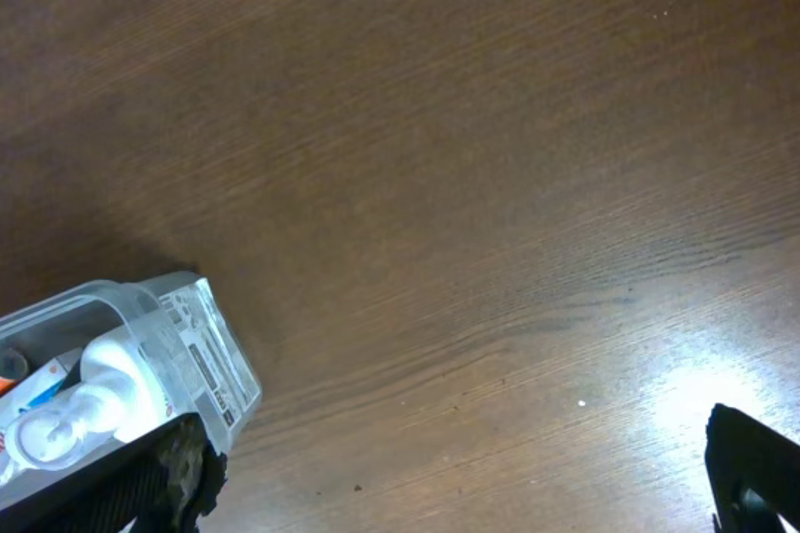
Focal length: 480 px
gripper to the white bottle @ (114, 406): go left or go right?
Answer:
left
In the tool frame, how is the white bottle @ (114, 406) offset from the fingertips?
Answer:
16.7 cm left / 9.6 cm down / 11.9 cm forward
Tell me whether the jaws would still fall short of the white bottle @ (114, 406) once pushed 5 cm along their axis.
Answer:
yep
